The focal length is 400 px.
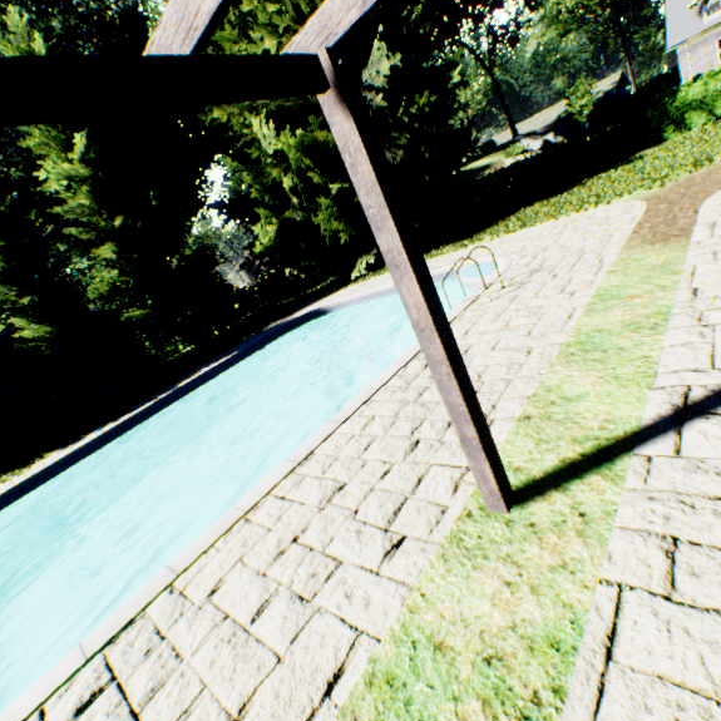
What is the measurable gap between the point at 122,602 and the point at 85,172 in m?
19.0

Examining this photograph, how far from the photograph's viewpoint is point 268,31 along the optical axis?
53.7 feet

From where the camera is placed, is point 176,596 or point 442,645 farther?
point 176,596

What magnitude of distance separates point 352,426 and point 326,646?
9.39ft

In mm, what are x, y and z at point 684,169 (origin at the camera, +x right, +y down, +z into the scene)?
(8573, -5049, 10702)

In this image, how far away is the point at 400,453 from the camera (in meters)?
4.16

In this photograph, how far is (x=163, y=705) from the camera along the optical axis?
2.61m

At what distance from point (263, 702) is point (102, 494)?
39.5 ft

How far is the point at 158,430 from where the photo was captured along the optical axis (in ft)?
43.0

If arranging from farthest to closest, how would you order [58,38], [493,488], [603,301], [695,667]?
[58,38], [603,301], [493,488], [695,667]

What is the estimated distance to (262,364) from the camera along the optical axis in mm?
15986

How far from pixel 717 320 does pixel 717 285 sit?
0.95 m

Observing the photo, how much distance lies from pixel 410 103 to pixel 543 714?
20100 millimetres

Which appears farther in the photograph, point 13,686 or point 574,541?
point 13,686

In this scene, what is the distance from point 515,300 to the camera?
705cm

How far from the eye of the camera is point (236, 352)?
598 inches

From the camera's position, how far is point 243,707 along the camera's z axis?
236 centimetres

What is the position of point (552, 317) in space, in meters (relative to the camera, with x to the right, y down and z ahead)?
(2.71, -0.60, 5.68)

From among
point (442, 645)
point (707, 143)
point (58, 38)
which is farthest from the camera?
point (58, 38)

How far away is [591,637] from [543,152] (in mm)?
24415

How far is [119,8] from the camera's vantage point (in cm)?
2752

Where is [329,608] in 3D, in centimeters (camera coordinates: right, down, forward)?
(-22, 172, 276)

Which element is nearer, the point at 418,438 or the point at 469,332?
the point at 418,438
